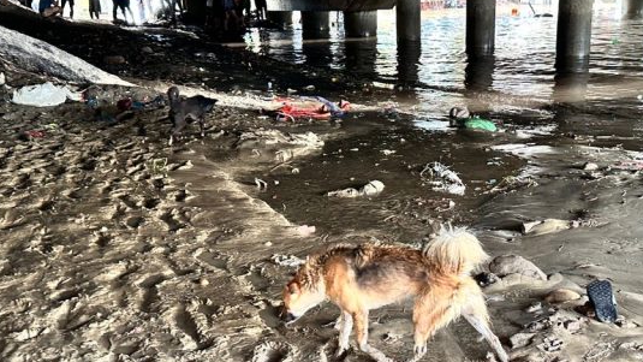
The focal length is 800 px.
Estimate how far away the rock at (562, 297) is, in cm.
612.9
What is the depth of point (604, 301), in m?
5.81
